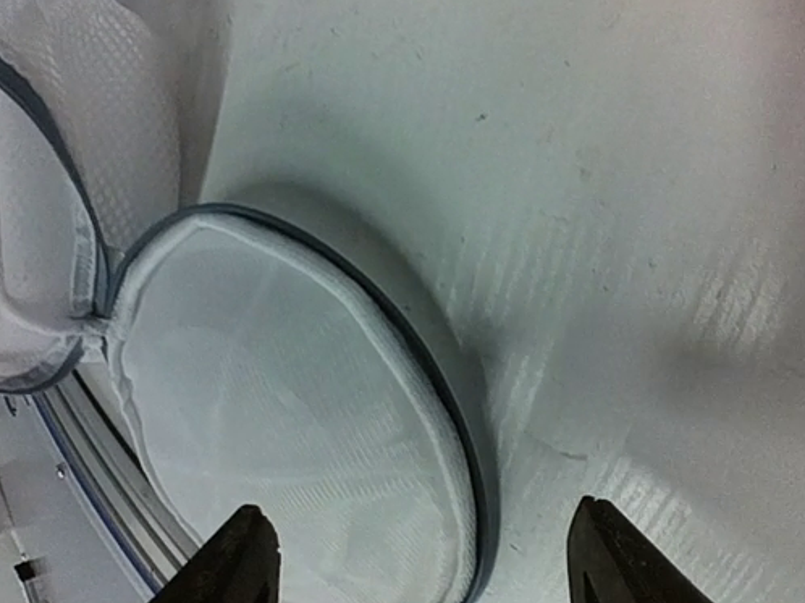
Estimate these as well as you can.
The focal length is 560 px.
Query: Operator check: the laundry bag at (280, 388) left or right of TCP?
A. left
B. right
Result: A.
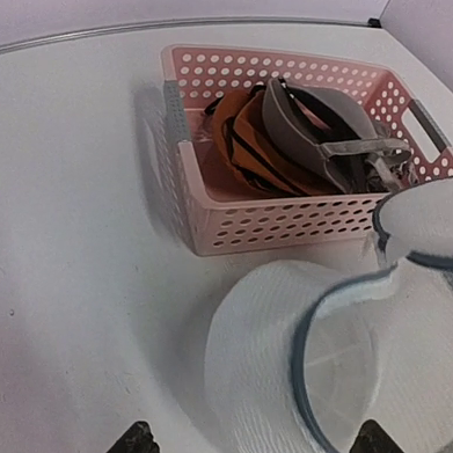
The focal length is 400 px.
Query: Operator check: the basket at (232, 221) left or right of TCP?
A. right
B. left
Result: B.
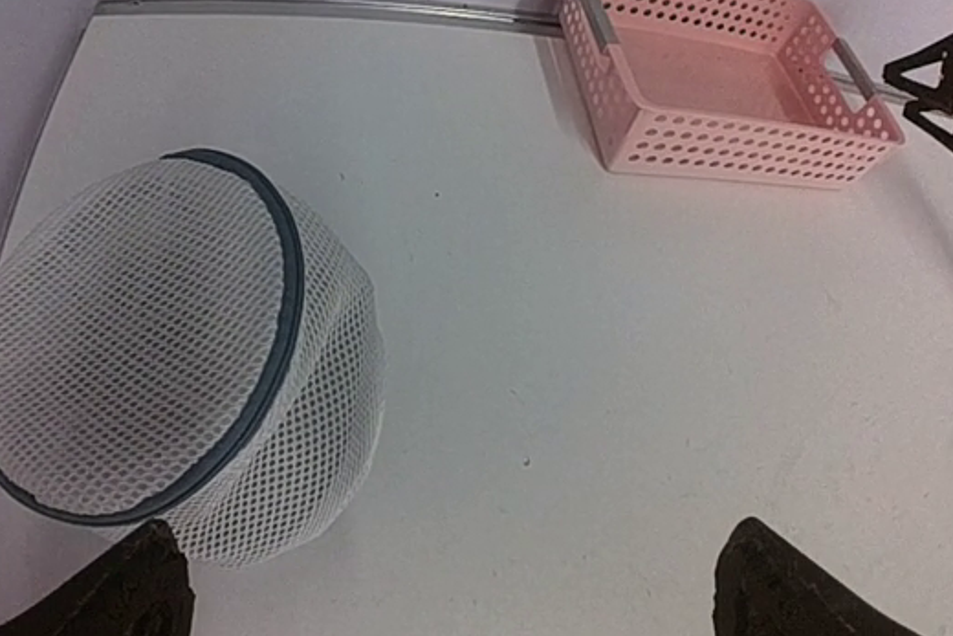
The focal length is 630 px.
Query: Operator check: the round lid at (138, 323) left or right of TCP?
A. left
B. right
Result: A.
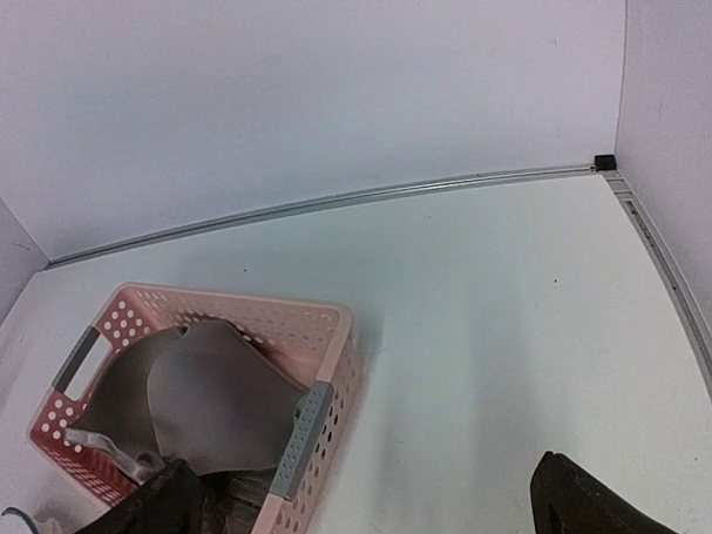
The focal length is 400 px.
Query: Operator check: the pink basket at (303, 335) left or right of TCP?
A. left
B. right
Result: A.
